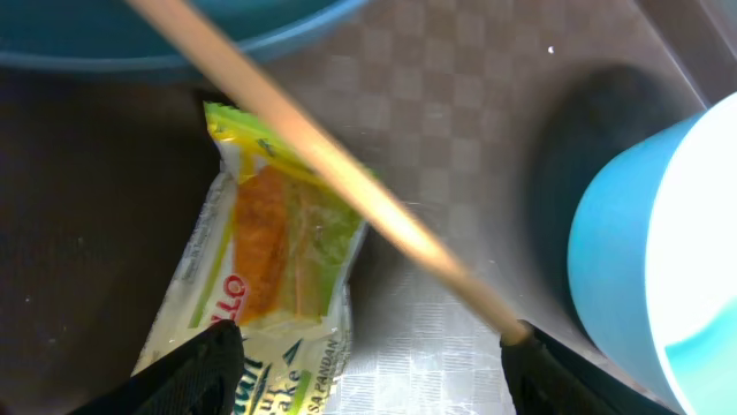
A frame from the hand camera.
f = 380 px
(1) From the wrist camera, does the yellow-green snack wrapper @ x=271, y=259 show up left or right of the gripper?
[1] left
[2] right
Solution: 1
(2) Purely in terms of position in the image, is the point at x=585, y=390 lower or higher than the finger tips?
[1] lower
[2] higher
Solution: 1
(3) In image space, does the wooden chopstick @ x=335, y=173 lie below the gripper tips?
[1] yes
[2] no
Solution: 2
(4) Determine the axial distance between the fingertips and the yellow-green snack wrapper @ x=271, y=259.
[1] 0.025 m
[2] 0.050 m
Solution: 1
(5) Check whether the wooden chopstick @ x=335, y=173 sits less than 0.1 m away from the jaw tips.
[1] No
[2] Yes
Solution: 2
